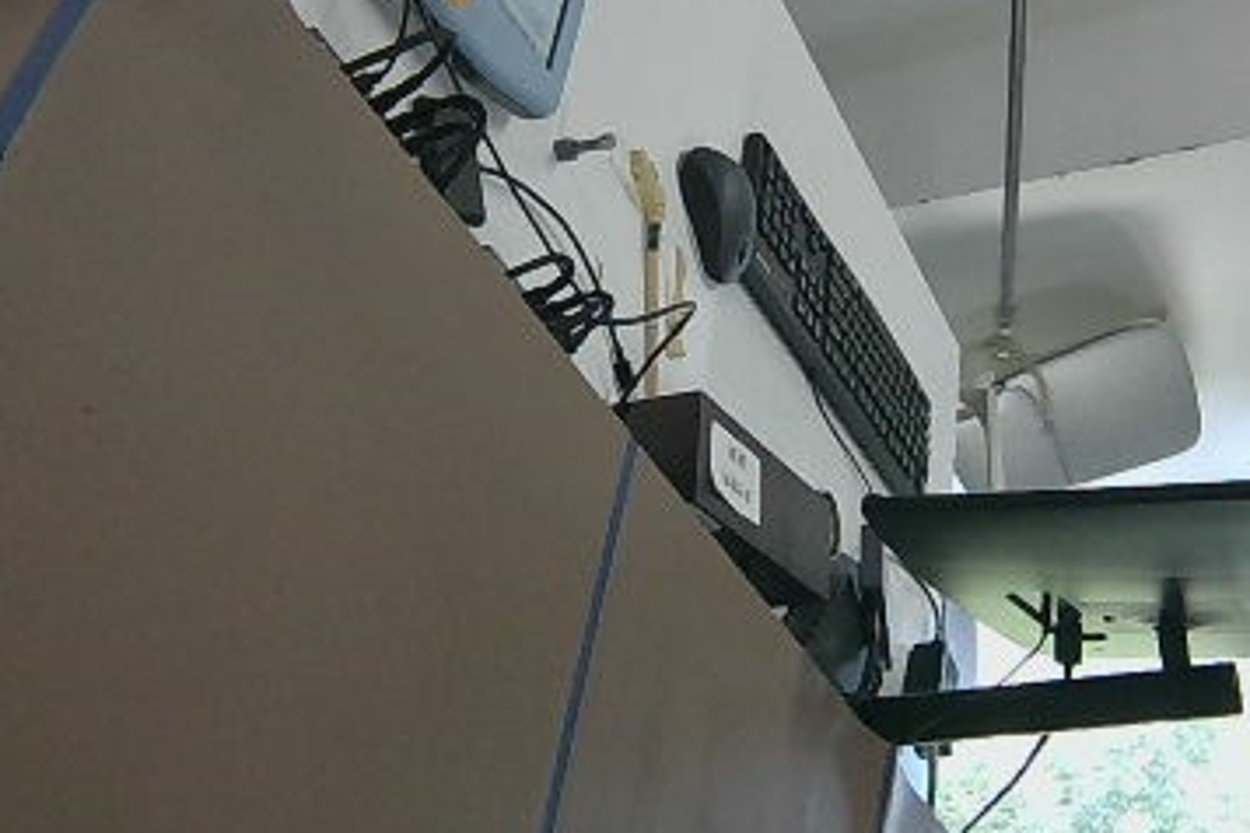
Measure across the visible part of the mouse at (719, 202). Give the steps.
True span ≈ 9.8 cm
Edge pixels: (701, 149), (741, 268)
Apparent span = √((741 - 701)² + (268 - 149)²) = 126 px
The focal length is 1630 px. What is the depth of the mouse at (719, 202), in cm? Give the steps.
Distance = focal length · true span / apparent span = 1630 · 9.8 / 126 = 126.8 cm
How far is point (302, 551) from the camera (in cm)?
63.2
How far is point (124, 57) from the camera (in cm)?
58.0
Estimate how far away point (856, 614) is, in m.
1.328
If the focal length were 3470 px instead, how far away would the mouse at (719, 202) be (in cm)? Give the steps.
Distance = focal length · true span / apparent span = 3470 · 9.8 / 126 = 269.9 cm
